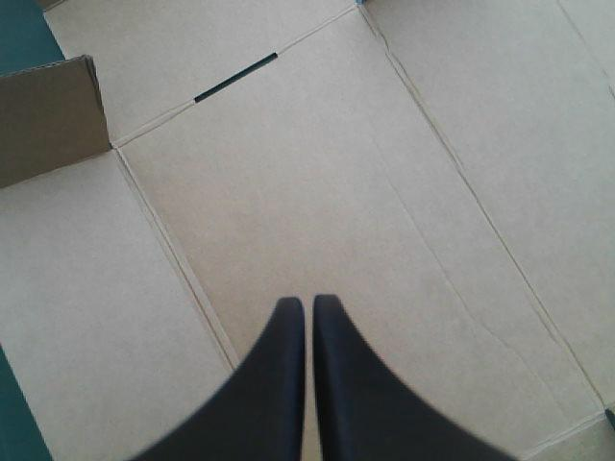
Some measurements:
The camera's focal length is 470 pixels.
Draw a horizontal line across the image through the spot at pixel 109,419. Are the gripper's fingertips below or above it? Above.
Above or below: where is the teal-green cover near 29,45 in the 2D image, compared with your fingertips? Above.
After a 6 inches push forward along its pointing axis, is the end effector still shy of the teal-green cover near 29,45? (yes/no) Yes.
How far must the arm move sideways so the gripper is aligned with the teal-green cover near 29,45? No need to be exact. Left 18 centimetres.
